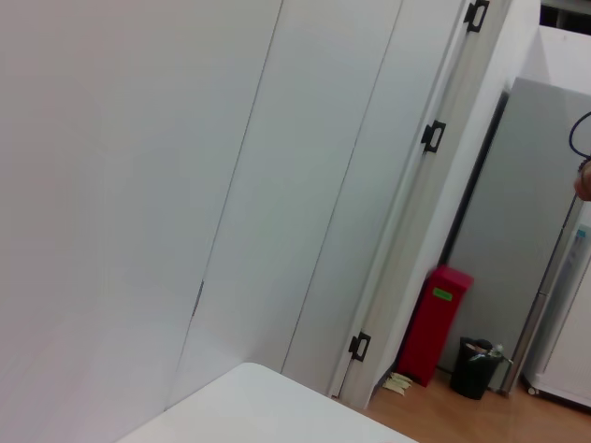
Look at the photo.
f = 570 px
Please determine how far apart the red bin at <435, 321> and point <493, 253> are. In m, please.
0.53 metres
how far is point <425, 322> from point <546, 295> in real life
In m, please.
0.73 metres
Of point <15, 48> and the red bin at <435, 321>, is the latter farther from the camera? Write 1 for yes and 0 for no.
1
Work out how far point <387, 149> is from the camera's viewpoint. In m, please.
1.15 metres
